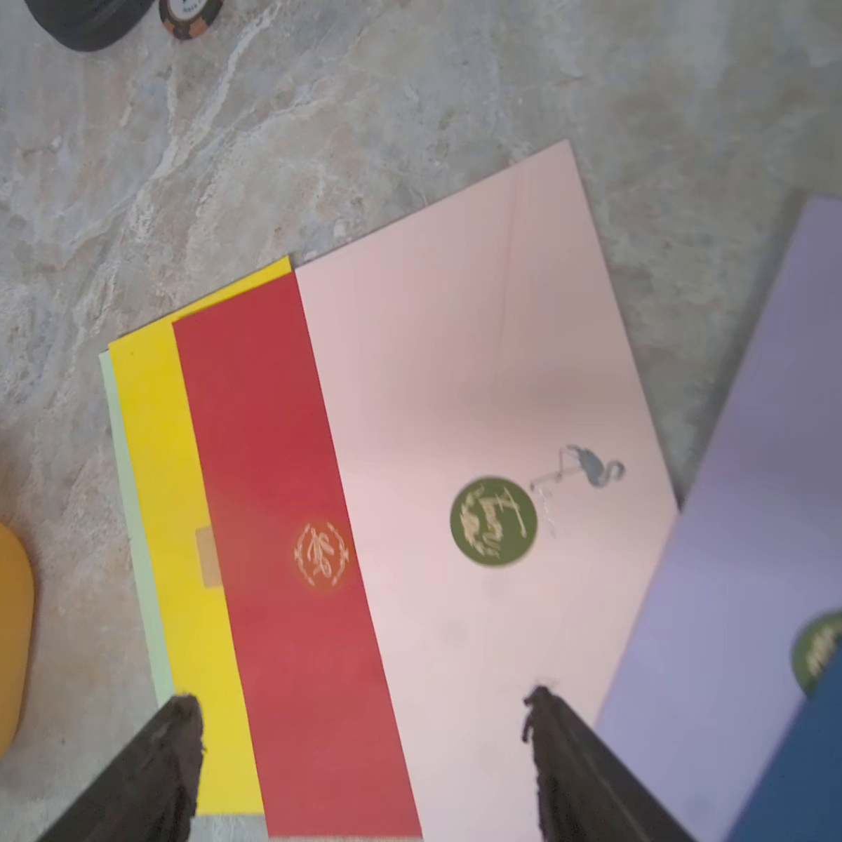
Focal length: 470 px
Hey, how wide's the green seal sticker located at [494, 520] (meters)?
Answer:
around 0.031 m
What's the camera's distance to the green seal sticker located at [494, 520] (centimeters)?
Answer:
around 17.6 cm
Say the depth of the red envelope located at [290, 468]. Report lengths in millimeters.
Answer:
around 211 mm
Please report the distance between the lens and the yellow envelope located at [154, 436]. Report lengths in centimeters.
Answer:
around 24.3 cm
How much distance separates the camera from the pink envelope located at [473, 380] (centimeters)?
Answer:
around 17.9 cm
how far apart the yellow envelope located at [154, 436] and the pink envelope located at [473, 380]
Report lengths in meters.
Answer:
around 0.163 m
